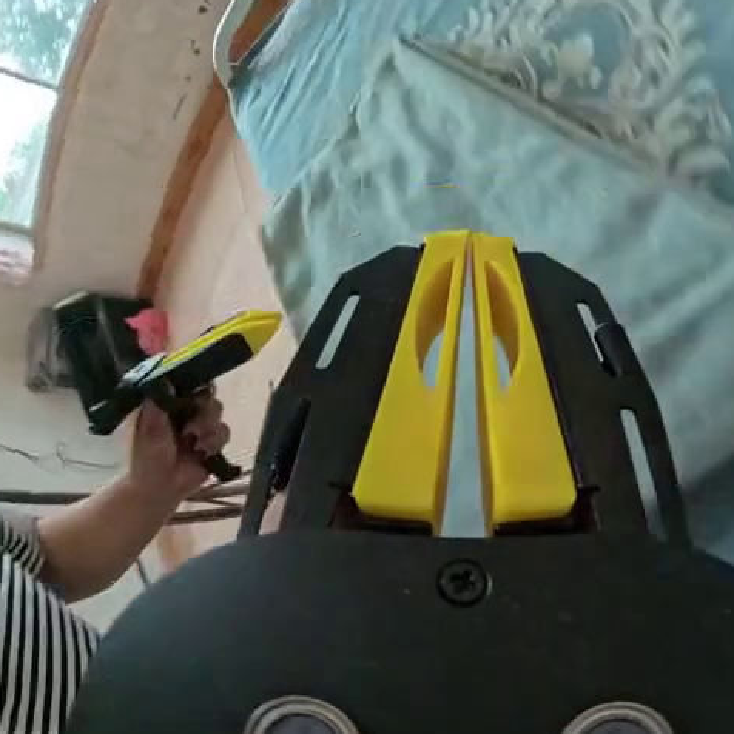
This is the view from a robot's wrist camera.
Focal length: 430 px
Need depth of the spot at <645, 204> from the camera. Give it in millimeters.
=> 217 millimeters
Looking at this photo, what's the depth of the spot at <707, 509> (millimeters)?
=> 196 millimeters
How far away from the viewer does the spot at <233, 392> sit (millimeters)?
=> 2451 millimeters
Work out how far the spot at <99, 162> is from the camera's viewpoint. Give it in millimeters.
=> 2843 millimeters
